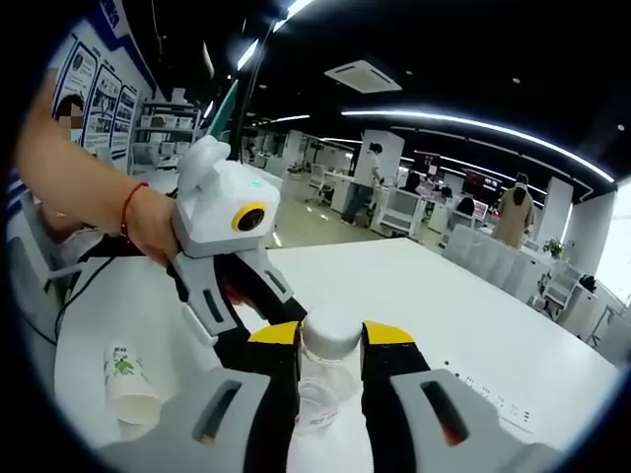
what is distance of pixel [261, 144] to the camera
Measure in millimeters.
The depth is 4771 millimeters.
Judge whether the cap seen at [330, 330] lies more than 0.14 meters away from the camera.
no
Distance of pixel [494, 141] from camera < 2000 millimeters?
no
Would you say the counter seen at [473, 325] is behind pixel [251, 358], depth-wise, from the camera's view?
yes
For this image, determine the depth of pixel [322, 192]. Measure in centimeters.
Close to 468.9 centimeters.
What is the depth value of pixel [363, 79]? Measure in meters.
The camera is 2.558 meters from pixel [363, 79].
